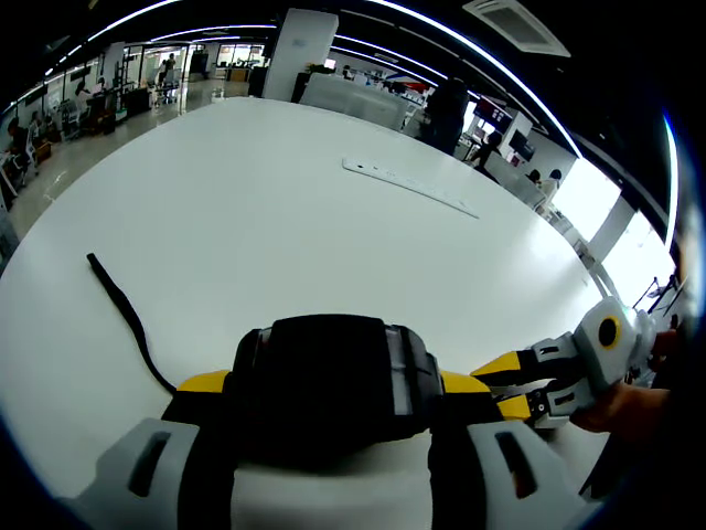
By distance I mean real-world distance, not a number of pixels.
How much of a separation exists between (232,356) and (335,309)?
0.081 metres

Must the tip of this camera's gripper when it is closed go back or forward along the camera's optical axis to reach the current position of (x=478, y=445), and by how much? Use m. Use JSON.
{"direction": "back", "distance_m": 0.069}

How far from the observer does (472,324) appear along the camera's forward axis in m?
0.204

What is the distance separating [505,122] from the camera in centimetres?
225.7

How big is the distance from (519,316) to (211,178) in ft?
1.425

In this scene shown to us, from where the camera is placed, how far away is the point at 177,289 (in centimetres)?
13.6

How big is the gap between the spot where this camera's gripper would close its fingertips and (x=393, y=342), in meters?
0.056

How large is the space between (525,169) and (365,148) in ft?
13.448

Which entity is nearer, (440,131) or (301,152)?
(301,152)

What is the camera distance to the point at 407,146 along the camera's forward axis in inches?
26.14

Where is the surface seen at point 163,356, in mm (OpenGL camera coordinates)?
(-111, -54, -104)

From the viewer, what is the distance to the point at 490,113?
2.239 metres

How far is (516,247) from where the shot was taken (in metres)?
0.408

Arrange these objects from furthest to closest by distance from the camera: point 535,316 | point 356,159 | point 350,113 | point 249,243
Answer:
1. point 350,113
2. point 356,159
3. point 535,316
4. point 249,243

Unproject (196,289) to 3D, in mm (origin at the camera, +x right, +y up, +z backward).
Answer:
(-105, -15, -143)

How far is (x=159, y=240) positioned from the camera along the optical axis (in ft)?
0.513

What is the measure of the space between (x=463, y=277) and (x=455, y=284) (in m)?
0.026

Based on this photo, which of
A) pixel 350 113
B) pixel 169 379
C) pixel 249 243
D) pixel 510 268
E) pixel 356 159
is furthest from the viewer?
pixel 350 113

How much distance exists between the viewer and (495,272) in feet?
0.959

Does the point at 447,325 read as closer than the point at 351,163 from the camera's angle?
Yes

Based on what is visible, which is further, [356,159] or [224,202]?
[356,159]

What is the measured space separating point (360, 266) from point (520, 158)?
4274 millimetres

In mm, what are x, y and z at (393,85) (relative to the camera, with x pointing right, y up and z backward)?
(1244, 4543, -4323)

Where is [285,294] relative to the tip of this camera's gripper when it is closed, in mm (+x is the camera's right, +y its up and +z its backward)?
(-46, 40, -50)

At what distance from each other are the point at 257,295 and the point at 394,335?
114mm

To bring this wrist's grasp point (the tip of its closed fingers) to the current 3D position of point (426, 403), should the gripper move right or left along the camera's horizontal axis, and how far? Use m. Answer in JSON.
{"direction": "right", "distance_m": 0.024}

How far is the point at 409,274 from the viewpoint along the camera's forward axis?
223mm
